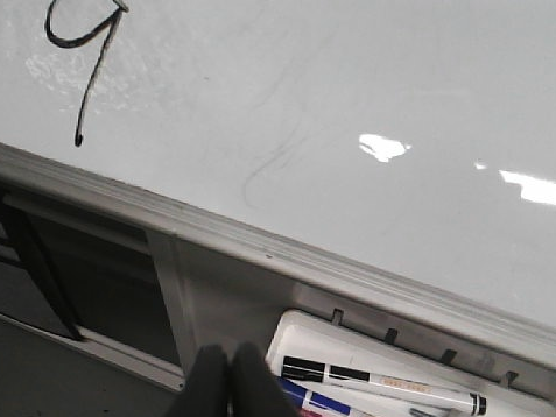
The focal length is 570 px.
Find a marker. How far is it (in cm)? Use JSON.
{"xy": [295, 369], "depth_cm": 42.5}
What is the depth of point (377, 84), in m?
0.272
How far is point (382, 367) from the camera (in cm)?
42.0
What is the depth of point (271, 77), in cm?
28.9
